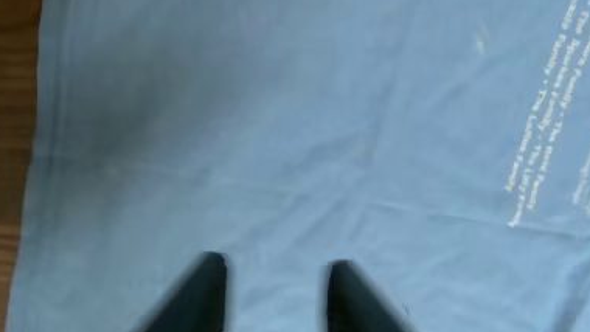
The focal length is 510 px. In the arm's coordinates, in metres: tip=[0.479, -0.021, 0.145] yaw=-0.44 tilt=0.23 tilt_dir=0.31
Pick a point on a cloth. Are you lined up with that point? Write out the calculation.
Cloth: at (407, 25)
Where the gripper would land: (224, 75)
Error right in the image ~ 0.089 m
Error up in the image ~ 0.022 m
Image right, in the arm's axes = (cos(yaw), sin(yaw)) = (cos(-0.44), sin(-0.44)) = (0.905, -0.426)
Image up, in the arm's axes = (-sin(yaw), cos(yaw)) = (0.426, 0.905)
Move = error right * image right + error up * image up = 0.089 * (0.905, -0.426) + 0.022 * (0.426, 0.905) = (0.090, -0.018) m
Goal = tip + move = (0.479, -0.021) + (0.090, -0.018) = (0.569, -0.039) m
Distance to move = sqrt(0.090**2 + (-0.018)**2) = 0.092 m
Lined up (within 0.02 m)? 0.092 >= 0.02, so no
